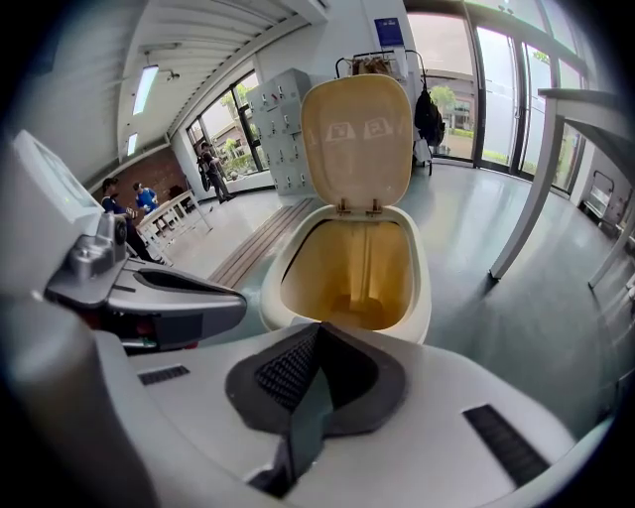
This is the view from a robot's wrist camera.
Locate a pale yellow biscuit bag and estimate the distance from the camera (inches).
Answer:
This image doesn't seem to have a pale yellow biscuit bag in it.
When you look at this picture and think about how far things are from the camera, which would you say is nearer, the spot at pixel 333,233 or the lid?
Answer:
The lid is in front.
